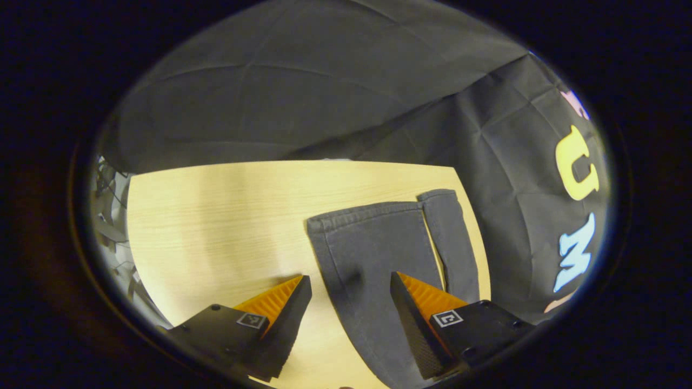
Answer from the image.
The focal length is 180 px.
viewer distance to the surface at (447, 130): 90.3cm.
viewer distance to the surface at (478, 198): 73.7cm.
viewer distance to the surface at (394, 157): 130.5cm.
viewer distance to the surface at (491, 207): 66.3cm.
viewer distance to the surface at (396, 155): 128.9cm.
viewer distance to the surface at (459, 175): 84.6cm.
